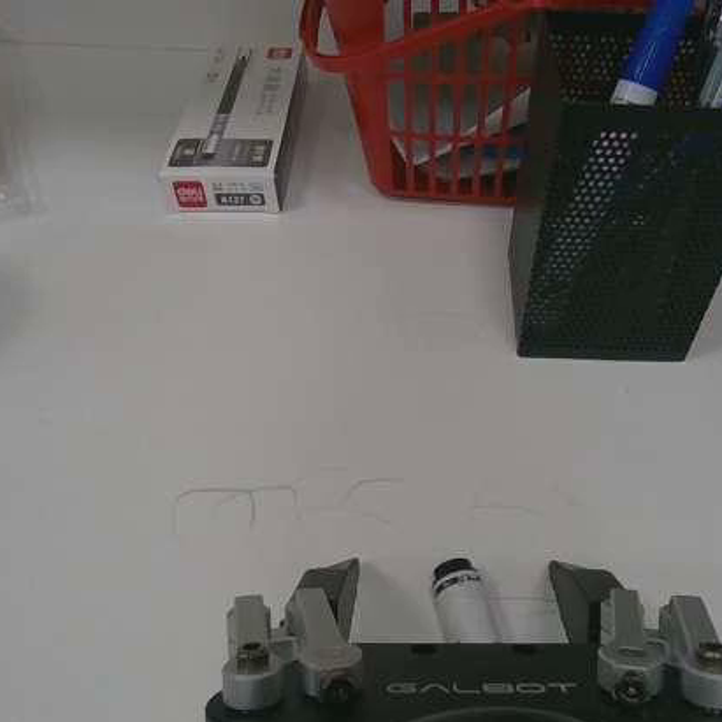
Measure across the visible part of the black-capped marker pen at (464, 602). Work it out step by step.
True size ≈ 1.7 cm
Edge pixels: (434, 609), (488, 597)
Apparent size = sqrt((488 - 434)^2 + (609 - 597)^2) = 55 px
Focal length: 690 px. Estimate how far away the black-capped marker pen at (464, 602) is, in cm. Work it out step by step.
Depth = focal length * true size / apparent size = 690 * 1.7 / 55 = 21.3 cm
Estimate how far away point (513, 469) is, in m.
0.26
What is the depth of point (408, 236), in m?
0.34
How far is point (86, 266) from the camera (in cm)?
32.5
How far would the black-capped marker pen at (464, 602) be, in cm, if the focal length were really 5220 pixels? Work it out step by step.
Depth = focal length * true size / apparent size = 5220 * 1.7 / 55 = 161.3 cm
